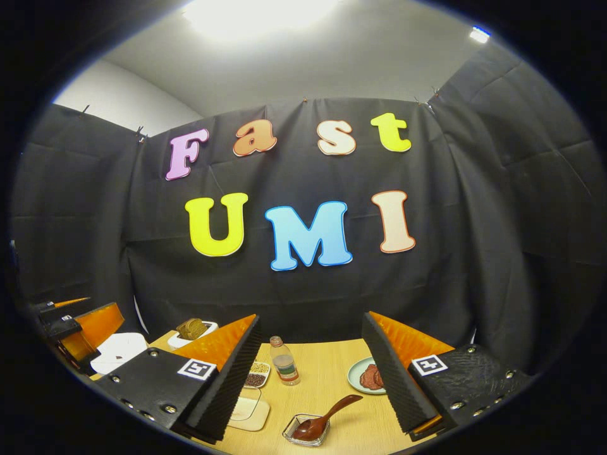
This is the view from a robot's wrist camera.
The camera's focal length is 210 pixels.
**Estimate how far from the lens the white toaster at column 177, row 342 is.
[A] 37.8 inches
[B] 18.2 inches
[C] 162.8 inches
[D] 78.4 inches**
B

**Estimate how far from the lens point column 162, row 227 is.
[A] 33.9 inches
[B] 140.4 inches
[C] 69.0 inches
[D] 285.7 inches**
A

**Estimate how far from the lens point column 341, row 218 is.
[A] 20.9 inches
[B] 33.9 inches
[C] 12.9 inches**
B

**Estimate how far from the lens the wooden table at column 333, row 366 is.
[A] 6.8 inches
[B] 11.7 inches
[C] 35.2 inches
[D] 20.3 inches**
D

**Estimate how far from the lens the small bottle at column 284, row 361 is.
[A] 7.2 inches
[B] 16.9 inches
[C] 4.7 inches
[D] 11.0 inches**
B

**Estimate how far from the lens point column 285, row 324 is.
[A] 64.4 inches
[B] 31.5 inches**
B

